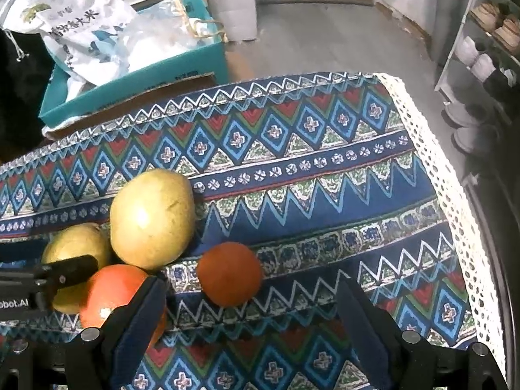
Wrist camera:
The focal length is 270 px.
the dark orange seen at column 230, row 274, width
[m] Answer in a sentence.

The dark orange seen at column 230, row 274 is roughly 0.045m across.

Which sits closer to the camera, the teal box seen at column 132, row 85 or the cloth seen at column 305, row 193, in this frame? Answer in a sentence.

In the comparison between the teal box seen at column 132, row 85 and the cloth seen at column 305, row 193, the closer to the camera is the cloth.

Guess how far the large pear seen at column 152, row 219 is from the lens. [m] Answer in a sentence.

The distance from the camera to the large pear seen at column 152, row 219 is 0.171m.

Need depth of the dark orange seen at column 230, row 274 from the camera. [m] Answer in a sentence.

Seen from the camera, the dark orange seen at column 230, row 274 lies at a depth of 0.170m.

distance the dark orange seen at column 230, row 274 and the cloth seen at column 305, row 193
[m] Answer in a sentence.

The Euclidean distance from the dark orange seen at column 230, row 274 to the cloth seen at column 305, row 193 measures 0.100m.

